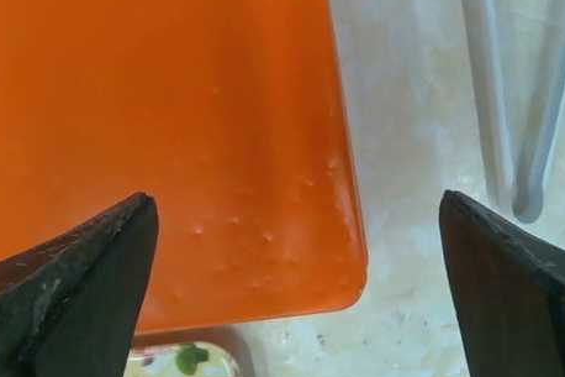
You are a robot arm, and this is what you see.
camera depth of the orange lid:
24.8 centimetres
